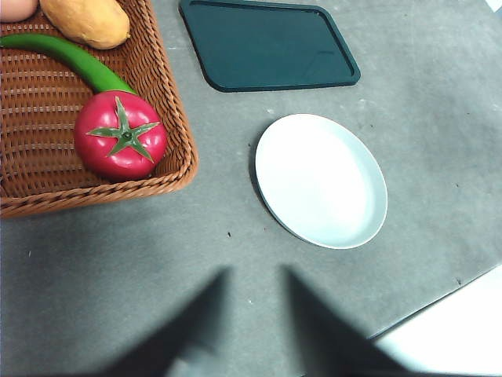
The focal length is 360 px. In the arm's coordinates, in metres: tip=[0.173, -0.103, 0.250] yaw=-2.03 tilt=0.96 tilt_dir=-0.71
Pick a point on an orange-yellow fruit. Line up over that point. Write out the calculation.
Orange-yellow fruit: pixel (85, 19)
Where the gripper would land: (168, 357)
Gap right in the image ≈ -0.131 m
Gap up in the image ≈ 0.297 m
Image right, in the arm's axes = (cos(yaw), sin(yaw)) = (cos(-2.03), sin(-2.03)) = (-0.443, -0.896)
Image up, in the arm's axes = (-sin(yaw), cos(yaw)) = (0.896, -0.443)
Move = gap right · image right + gap up · image up = -0.131 · (-0.443, -0.896) + 0.297 · (0.896, -0.443) = (0.324, -0.014) m
Goal = tip + move = (0.173, -0.103) + (0.324, -0.014) = (0.497, -0.117) m
Length of the move = √(0.324² + (-0.014)²) = 0.324 m
Lined up before moving (within 0.02 m)? 0.324 ≥ 0.02, so no
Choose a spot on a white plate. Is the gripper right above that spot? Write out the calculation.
White plate: pixel (321, 179)
Where the gripper would land: (168, 357)
Gap right in the image ≈ 0.167 m
Gap up in the image ≈ 0.213 m
Image right, in the arm's axes = (cos(yaw), sin(yaw)) = (cos(-2.03), sin(-2.03)) = (-0.443, -0.896)
Image up, in the arm's axes = (-sin(yaw), cos(yaw)) = (0.896, -0.443)
Move = gap right · image right + gap up · image up = 0.167 · (-0.443, -0.896) + 0.213 · (0.896, -0.443) = (0.117, -0.244) m
Goal = tip + move = (0.173, -0.103) + (0.117, -0.244) = (0.290, -0.347) m
Length of the move = √(0.117² + (-0.244)²) = 0.271 m
Lined up (within 0.02 m)? 0.271 ≥ 0.02, so no
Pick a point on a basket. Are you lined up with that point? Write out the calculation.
Basket: pixel (169, 94)
Where the gripper would land: (168, 357)
Gap right in the image ≈ -0.038 m
Gap up in the image ≈ 0.226 m
Image right, in the arm's axes = (cos(yaw), sin(yaw)) = (cos(-2.03), sin(-2.03)) = (-0.443, -0.896)
Image up, in the arm's axes = (-sin(yaw), cos(yaw)) = (0.896, -0.443)
Move = gap right · image right + gap up · image up = -0.038 · (-0.443, -0.896) + 0.226 · (0.896, -0.443) = (0.219, -0.066) m
Goal = tip + move = (0.173, -0.103) + (0.219, -0.066) = (0.392, -0.169) m
Length of the move = √(0.219² + (-0.066)²) = 0.229 m
Lined up (within 0.02 m)? 0.229 ≥ 0.02, so no
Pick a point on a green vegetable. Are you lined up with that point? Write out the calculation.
Green vegetable: pixel (74, 59)
Where the gripper would land: (168, 357)
Gap right in the image ≈ -0.133 m
Gap up in the image ≈ 0.261 m
Image right, in the arm's axes = (cos(yaw), sin(yaw)) = (cos(-2.03), sin(-2.03)) = (-0.443, -0.896)
Image up, in the arm's axes = (-sin(yaw), cos(yaw)) = (0.896, -0.443)
Move = gap right · image right + gap up · image up = -0.133 · (-0.443, -0.896) + 0.261 · (0.896, -0.443) = (0.293, 0.004) m
Goal = tip + move = (0.173, -0.103) + (0.293, 0.004) = (0.466, -0.099) m
Length of the move = √(0.293² + 0.004²) = 0.293 m
Lined up (within 0.02 m)? 0.293 ≥ 0.02, so no
